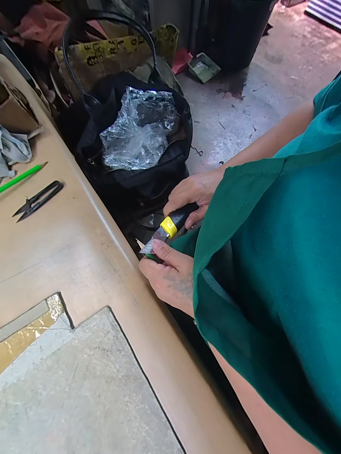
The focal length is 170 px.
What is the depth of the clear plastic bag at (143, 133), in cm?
45.3
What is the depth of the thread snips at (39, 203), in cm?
29.7
